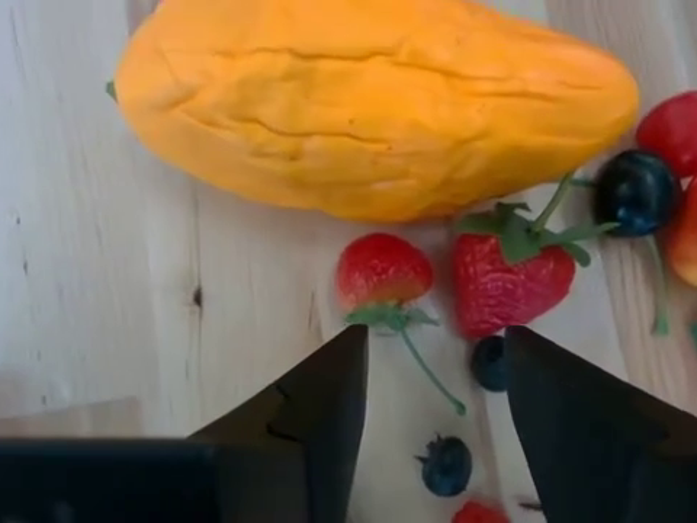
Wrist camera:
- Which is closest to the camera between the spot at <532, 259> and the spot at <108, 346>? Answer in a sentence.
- The spot at <532, 259> and the spot at <108, 346> differ in depth, and the closer of them is the spot at <532, 259>.
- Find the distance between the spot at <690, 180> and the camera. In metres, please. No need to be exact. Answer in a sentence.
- The distance between the lens and the spot at <690, 180> is 0.12 meters.
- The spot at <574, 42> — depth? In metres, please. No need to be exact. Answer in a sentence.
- The estimated depth of the spot at <574, 42> from the camera is 0.10 meters.
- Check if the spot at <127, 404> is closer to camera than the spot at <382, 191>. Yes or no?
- no
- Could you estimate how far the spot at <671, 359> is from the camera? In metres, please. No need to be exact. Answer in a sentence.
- The distance between the lens and the spot at <671, 359> is 0.13 meters.
